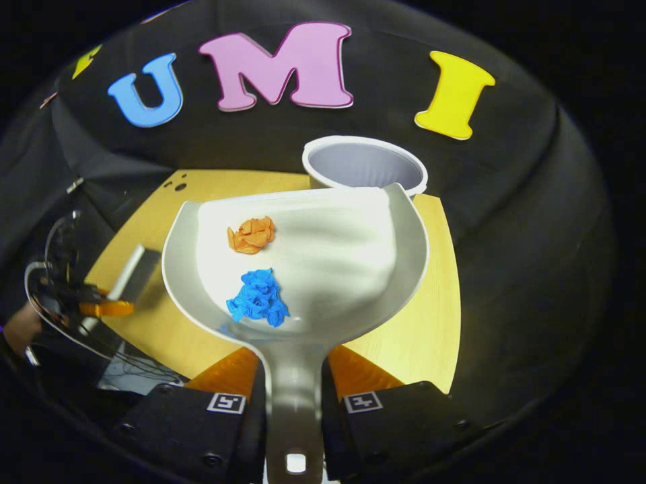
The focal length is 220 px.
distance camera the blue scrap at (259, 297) 5.6 inches
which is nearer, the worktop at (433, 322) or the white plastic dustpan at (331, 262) the white plastic dustpan
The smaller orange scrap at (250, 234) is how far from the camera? 6.4 inches
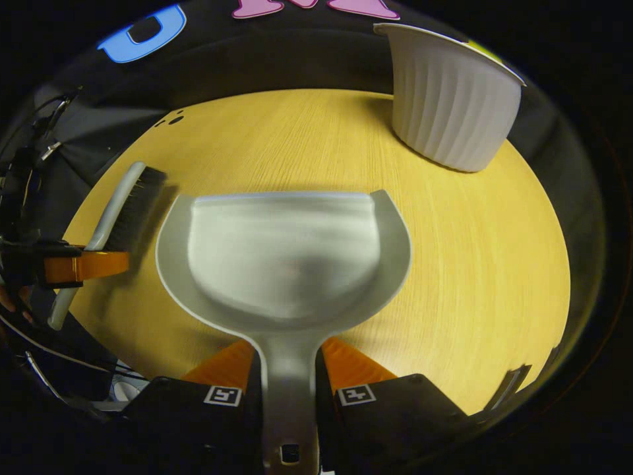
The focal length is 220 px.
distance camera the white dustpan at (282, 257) 6.5 inches
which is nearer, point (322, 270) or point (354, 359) point (354, 359)
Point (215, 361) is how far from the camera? 3.4 inches
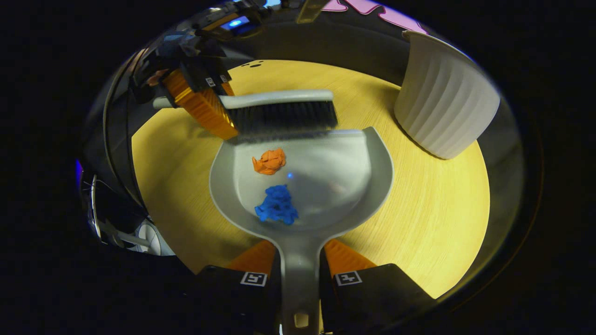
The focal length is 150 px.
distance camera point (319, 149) 6.9 inches
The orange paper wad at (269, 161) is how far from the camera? 6.6 inches
